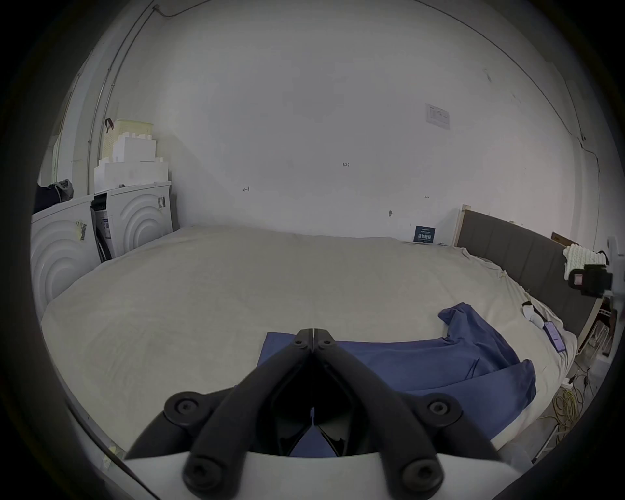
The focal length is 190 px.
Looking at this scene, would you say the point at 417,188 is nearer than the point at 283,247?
No

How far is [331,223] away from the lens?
120.3 cm

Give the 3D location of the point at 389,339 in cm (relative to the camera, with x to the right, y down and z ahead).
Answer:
(17.6, 20.4, 37.1)

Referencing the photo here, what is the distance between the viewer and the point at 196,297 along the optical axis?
44.4cm

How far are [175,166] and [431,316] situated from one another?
1.761 meters

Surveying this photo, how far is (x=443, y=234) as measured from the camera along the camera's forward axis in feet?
3.909

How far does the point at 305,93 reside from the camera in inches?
35.74

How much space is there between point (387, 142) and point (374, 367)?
122.6cm

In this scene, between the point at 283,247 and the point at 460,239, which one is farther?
the point at 460,239

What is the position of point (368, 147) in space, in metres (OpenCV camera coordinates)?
(0.355, -0.660, 1.026)

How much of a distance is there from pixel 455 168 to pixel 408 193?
0.476 metres

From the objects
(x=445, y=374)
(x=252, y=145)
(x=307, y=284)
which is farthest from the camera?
(x=252, y=145)

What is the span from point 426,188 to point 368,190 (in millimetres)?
434

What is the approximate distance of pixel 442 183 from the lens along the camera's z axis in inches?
42.09

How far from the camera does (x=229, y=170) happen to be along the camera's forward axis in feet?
3.597

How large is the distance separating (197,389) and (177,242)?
83.6 centimetres

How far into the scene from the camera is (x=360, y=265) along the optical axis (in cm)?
73.9

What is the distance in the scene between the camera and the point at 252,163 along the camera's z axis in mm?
1082

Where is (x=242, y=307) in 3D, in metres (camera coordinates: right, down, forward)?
(-0.181, 0.146, 0.438)

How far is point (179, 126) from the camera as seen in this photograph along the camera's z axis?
959 mm

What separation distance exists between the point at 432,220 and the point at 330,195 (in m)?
0.771

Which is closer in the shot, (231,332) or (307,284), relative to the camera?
(231,332)

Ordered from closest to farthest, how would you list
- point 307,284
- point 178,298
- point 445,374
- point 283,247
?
point 445,374, point 178,298, point 307,284, point 283,247
